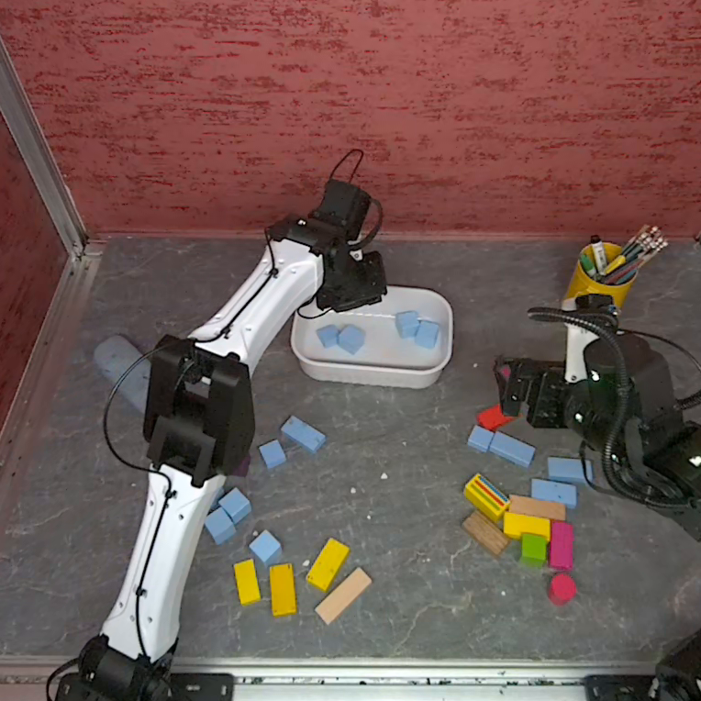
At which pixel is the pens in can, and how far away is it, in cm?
(619, 267), 101.6 cm
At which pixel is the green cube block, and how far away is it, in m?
(533, 552), 0.846 m
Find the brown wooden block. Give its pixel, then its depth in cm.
(476, 523), 88.6 cm
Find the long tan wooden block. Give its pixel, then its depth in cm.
(333, 604), 82.1 cm
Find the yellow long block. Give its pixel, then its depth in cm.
(327, 567), 85.0 cm
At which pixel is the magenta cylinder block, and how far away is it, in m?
(561, 589), 0.828 m
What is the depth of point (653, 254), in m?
1.002
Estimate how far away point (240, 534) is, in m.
0.886
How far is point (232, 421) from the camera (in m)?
0.609
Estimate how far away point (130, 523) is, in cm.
89.5
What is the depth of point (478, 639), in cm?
80.8
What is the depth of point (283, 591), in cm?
83.2
